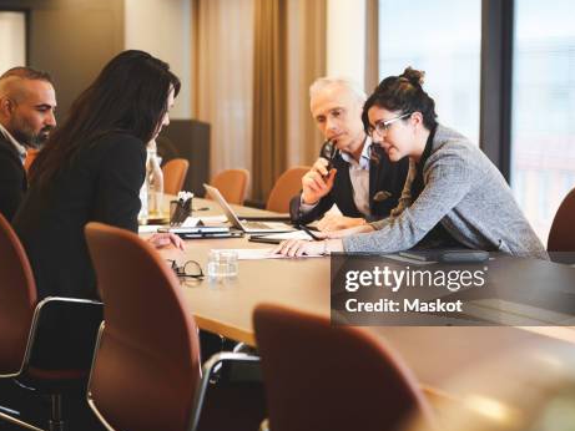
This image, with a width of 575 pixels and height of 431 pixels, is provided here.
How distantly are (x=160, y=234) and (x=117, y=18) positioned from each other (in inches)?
332

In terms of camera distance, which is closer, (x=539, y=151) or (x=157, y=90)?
(x=157, y=90)

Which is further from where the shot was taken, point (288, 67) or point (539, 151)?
point (288, 67)

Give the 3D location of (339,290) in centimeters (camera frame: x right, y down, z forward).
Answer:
(14, 20, 259)

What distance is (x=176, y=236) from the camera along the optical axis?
3539 mm

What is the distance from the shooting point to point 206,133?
10682 millimetres

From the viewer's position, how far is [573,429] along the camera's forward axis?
110 centimetres

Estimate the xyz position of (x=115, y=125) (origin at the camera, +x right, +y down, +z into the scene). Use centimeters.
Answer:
(-54, -29, 308)

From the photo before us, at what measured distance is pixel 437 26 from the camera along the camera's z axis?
8006 mm

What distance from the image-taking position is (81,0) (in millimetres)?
11390

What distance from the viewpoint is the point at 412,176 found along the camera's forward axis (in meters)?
3.46

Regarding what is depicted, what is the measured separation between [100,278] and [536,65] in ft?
16.7

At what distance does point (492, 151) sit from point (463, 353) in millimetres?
5398

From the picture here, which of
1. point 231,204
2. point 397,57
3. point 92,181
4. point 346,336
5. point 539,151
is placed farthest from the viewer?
point 397,57

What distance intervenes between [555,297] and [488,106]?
16.2 ft

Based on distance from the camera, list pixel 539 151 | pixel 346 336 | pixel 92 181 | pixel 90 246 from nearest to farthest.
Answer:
1. pixel 346 336
2. pixel 90 246
3. pixel 92 181
4. pixel 539 151

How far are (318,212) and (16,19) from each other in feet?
26.6

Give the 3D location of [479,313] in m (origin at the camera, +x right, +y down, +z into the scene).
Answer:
(0.45, 0.23, 2.30)

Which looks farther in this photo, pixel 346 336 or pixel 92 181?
pixel 92 181

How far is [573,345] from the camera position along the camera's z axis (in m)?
1.99

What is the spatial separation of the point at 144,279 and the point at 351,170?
2164 mm

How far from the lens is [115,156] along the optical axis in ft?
9.69

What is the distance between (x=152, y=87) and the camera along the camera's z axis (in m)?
3.16
